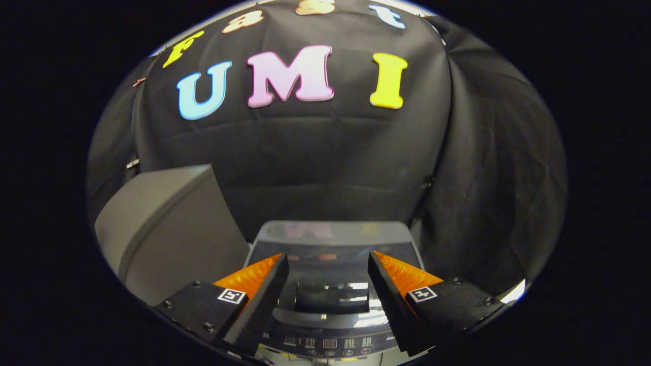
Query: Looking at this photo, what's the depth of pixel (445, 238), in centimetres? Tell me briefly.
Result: The camera is 69.0 cm from pixel (445, 238).
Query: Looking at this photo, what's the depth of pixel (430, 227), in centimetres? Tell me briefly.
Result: The camera is 81.0 cm from pixel (430, 227).
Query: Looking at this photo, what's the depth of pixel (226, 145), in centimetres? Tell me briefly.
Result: The camera is 60.7 cm from pixel (226, 145).
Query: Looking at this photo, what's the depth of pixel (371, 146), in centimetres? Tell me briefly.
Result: The camera is 66.3 cm from pixel (371, 146).
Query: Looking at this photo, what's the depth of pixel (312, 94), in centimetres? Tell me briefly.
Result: The camera is 52.9 cm from pixel (312, 94).
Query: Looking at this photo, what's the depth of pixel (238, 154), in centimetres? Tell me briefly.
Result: The camera is 63.8 cm from pixel (238, 154).
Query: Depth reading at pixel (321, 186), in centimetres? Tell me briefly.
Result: Its depth is about 75.8 cm.
